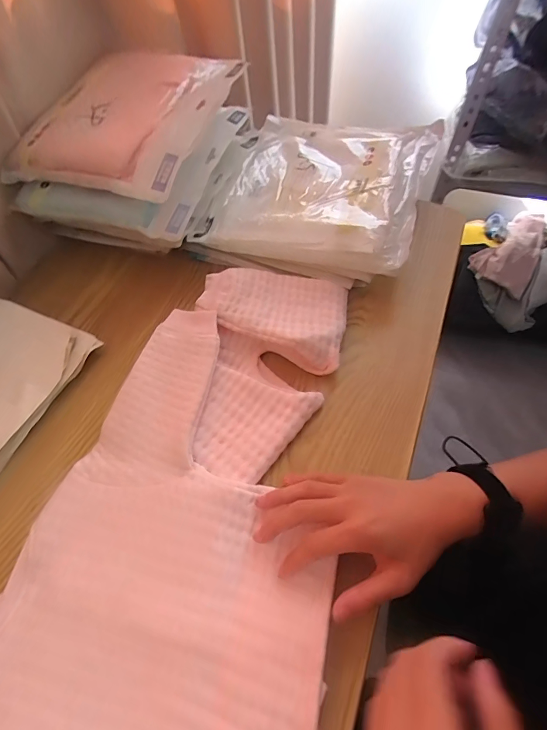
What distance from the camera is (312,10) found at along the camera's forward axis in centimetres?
87.9

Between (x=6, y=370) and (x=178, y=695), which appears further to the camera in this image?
(x=6, y=370)

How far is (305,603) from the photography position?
0.307 metres

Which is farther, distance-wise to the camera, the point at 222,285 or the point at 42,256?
the point at 42,256

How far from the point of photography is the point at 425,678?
0.208 metres

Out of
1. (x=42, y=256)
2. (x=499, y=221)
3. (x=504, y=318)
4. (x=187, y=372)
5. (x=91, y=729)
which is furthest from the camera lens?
(x=499, y=221)

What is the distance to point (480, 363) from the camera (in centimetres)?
125.8

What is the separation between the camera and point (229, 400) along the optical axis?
0.411m

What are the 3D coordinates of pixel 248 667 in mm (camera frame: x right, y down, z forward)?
(-20, 235, 286)

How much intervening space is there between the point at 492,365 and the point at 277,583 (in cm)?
120.5

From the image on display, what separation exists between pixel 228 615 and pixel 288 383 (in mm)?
236

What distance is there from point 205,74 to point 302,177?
0.191 m

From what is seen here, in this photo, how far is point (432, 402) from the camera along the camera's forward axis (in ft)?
3.993

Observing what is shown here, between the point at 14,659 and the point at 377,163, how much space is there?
0.694m

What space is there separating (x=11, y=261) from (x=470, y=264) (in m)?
1.202

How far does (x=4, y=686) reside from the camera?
294 mm

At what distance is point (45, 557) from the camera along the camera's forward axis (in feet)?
1.124

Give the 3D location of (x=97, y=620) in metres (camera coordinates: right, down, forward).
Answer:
(-0.150, 0.217, 0.312)

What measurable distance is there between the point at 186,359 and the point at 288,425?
137mm

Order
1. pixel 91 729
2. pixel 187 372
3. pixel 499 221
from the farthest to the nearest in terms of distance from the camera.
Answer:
pixel 499 221 > pixel 187 372 > pixel 91 729

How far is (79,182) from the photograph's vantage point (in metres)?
0.466

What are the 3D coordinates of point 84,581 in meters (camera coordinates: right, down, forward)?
(-0.169, 0.194, 0.329)
